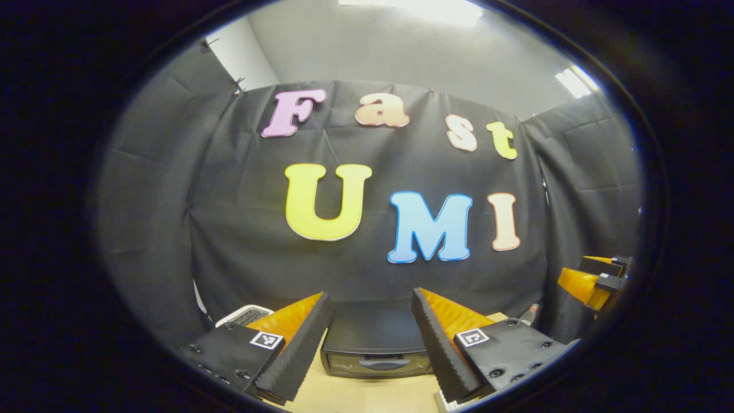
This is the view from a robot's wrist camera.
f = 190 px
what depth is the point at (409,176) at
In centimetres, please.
Somewhere near 74.6 cm.
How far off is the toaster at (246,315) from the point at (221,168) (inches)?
Approximately 29.2 in.
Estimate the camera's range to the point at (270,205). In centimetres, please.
It's roughly 68.0 cm from the lens.
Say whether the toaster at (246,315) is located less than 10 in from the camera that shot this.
No
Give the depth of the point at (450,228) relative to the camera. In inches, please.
28.6 in from the camera.
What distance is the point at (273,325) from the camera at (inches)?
Estimated at 3.1 in.
